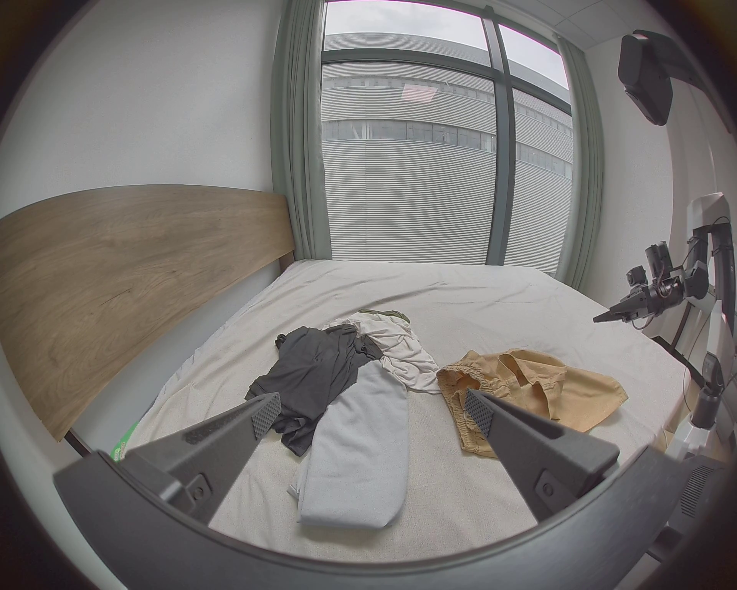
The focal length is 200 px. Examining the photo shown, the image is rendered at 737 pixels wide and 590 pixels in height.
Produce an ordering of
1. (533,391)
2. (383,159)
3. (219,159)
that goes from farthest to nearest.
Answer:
(383,159) > (219,159) > (533,391)

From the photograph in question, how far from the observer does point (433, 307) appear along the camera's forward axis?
2.473 feet

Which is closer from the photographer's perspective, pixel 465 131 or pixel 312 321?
pixel 312 321

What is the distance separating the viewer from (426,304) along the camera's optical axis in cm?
77.8

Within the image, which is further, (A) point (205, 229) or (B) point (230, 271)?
(B) point (230, 271)

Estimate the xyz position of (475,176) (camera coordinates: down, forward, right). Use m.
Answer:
(-0.940, 1.314, 0.852)

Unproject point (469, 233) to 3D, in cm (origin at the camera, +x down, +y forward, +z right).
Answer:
(-50.2, 148.8, 82.9)

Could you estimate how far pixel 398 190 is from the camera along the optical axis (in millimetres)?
1367

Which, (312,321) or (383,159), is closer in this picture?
(312,321)

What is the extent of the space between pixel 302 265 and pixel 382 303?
0.736 meters

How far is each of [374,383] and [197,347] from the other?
1.947ft

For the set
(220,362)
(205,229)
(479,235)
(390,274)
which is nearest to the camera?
(220,362)

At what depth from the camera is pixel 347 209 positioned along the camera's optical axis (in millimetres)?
1415

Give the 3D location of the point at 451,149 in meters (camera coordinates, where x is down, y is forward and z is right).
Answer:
(-1.104, 1.241, 0.639)

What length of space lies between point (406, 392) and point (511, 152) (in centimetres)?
178.4

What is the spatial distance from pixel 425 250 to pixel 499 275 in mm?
596

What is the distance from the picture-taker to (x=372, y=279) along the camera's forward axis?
1041mm

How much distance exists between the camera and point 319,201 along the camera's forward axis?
124.1 cm

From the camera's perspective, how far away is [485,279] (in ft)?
3.552

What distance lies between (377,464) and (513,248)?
71.25 inches

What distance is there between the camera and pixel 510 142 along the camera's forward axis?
1.068m

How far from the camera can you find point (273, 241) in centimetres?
106.3

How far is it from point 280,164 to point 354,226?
69.6 centimetres
